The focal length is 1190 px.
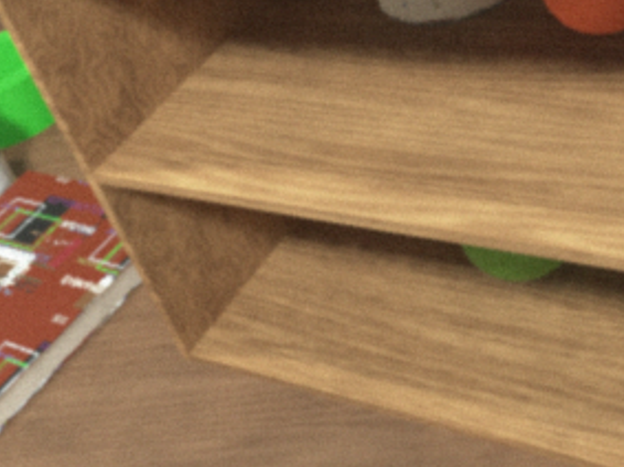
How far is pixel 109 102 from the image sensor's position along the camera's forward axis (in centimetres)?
62.4

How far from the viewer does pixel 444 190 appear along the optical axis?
1.695 feet

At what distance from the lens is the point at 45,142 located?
973 millimetres

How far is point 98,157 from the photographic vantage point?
62.3 centimetres

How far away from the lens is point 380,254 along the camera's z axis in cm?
71.8

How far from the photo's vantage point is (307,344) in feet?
2.219

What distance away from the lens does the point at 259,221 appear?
738mm

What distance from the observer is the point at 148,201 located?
2.159ft

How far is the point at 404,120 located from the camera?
0.569m
